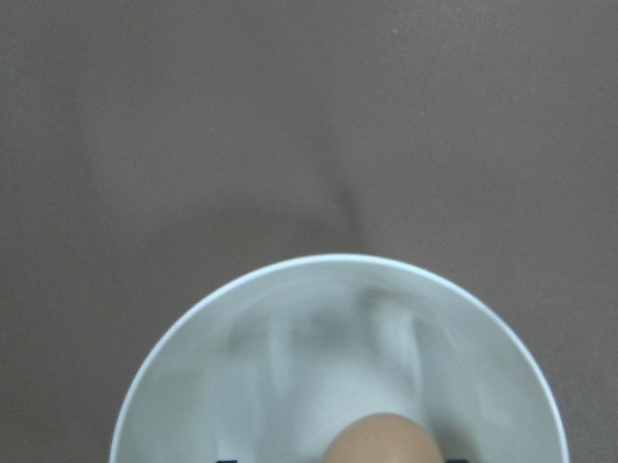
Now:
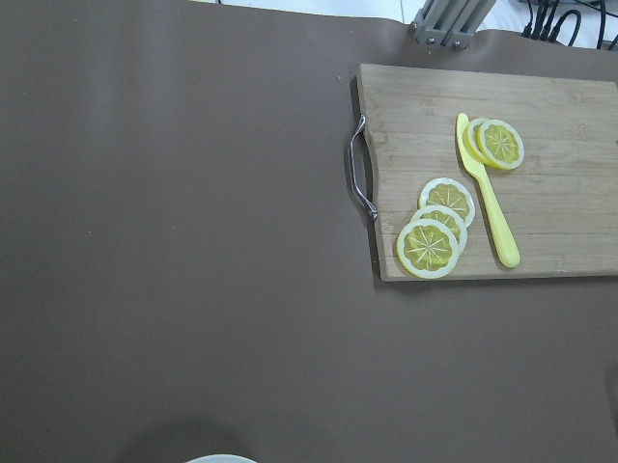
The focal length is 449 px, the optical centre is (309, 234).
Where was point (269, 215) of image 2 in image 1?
out of view
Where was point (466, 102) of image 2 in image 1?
out of view
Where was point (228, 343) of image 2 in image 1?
[277, 38]
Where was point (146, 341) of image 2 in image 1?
[97, 64]
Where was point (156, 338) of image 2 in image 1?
[117, 52]
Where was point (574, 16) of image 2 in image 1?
out of view
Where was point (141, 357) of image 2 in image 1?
[95, 98]
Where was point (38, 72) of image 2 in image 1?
out of view
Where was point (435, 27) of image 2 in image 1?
out of view
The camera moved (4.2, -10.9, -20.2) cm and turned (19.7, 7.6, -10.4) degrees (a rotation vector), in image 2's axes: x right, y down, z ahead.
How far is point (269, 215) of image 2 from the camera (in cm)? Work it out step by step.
Match in image 1: out of view, so can't triangulate
Estimated depth ~ 42.5 cm
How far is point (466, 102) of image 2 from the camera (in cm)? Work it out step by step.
Match in image 1: out of view, so can't triangulate
Estimated depth ~ 49.4 cm
